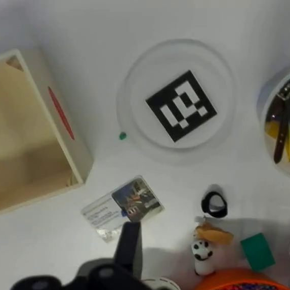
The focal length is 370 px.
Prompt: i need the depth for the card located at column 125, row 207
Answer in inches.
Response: 17.2 in

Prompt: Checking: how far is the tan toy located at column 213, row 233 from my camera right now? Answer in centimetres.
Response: 44.0 cm

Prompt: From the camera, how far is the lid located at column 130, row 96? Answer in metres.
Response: 0.383 m

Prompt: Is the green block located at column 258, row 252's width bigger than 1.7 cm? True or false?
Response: true

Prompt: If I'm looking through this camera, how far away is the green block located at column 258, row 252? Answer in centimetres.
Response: 43.7 cm

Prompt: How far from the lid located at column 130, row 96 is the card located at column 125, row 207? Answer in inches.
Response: 5.1 in

